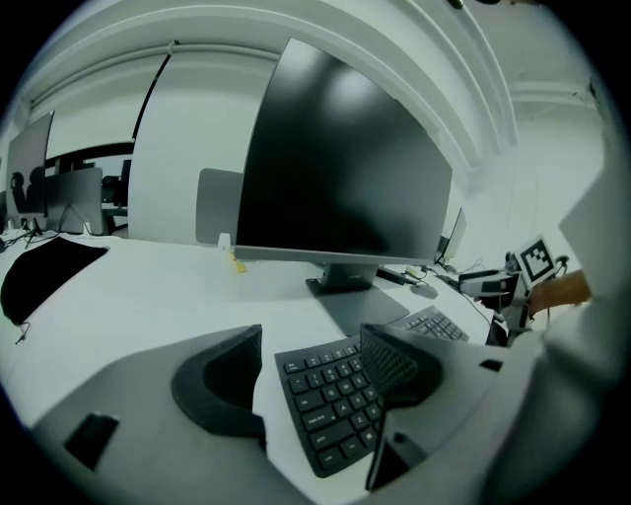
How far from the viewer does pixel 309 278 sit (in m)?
0.410

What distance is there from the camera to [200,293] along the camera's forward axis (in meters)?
0.243

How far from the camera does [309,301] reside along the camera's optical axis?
309mm

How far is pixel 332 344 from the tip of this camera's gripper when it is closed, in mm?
106

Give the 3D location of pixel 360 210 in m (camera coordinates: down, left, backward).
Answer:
(-0.064, -0.069, -0.220)

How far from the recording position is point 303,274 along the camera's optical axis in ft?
1.397

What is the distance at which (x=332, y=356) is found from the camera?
16.5cm

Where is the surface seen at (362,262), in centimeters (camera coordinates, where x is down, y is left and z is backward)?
(1.9, -8.1, -25.1)

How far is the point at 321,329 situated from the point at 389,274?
39.8 centimetres

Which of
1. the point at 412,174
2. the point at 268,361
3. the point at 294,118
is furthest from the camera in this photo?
the point at 412,174

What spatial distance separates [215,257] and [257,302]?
24.1 centimetres

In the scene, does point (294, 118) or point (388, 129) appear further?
point (388, 129)

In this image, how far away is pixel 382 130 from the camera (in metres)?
0.193

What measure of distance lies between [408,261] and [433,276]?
1.902ft

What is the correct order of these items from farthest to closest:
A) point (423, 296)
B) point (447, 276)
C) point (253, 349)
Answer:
point (447, 276) → point (423, 296) → point (253, 349)

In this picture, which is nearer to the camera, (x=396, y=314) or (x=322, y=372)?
(x=322, y=372)

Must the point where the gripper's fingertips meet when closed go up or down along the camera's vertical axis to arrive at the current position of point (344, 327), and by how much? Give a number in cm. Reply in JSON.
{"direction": "down", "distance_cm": 7.8}

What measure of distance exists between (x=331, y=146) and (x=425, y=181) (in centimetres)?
26.0

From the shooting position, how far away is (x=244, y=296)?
27.6 centimetres

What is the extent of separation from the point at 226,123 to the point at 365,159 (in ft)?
1.642

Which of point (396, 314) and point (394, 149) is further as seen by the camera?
point (396, 314)

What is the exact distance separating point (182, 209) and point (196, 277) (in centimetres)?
28.0

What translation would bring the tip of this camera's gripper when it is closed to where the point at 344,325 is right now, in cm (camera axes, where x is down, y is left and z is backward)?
(7.6, -4.3, -13.3)

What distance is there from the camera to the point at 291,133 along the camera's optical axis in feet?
0.472

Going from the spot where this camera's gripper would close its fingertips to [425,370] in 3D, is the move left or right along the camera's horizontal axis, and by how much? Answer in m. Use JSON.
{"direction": "right", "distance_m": 0.032}

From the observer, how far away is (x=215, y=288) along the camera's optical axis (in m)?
0.272

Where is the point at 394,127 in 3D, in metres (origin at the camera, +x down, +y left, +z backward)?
(-0.223, -0.142, -0.202)
